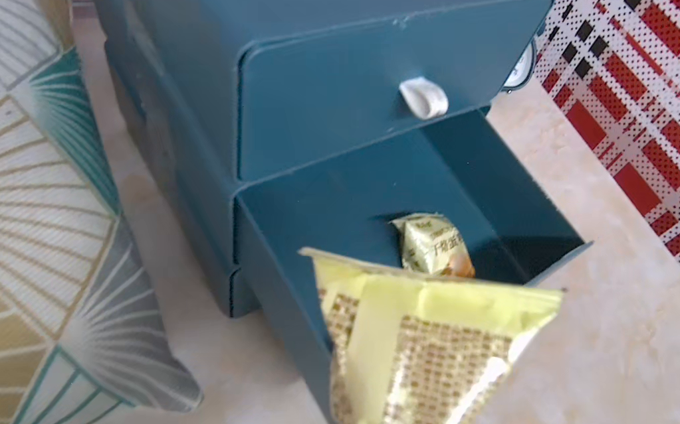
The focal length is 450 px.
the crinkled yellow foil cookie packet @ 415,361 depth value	8.7 centimetres.
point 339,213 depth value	31.0 centimetres.
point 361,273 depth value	9.9 centimetres.
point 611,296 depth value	42.9 centimetres.
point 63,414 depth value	20.9 centimetres.
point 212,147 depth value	22.2 centimetres.
